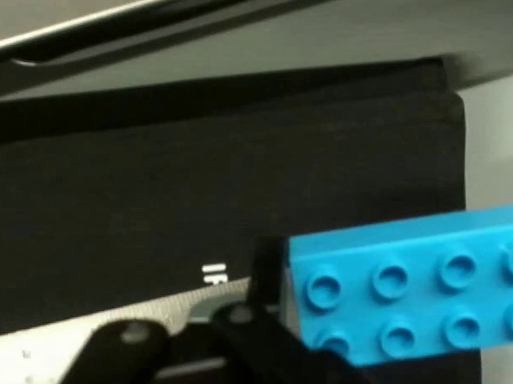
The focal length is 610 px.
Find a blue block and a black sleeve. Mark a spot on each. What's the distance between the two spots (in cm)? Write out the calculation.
Blue block: pixel (423, 308), depth ≈ 16.0 cm
Black sleeve: pixel (152, 175), depth ≈ 22.1 cm
Difference in the image plane ≈ 9.6 cm
Depth difference = 22.1 - 16.0 = 6.1 cm
Total distance = √(difference in the image plane² + depth difference²) = √(9.6² + 6.1²) = 11.4 cm
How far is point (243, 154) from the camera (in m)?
0.22
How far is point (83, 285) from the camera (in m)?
0.23
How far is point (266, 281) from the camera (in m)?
0.14
